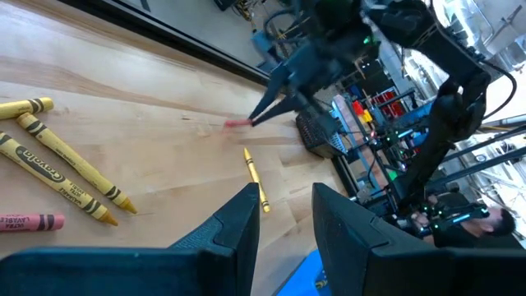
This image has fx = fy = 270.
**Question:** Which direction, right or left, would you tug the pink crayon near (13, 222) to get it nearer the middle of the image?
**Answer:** Right

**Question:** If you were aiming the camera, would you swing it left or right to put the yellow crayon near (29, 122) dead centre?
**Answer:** Left

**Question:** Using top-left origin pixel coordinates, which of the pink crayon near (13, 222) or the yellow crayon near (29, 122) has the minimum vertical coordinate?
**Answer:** The yellow crayon

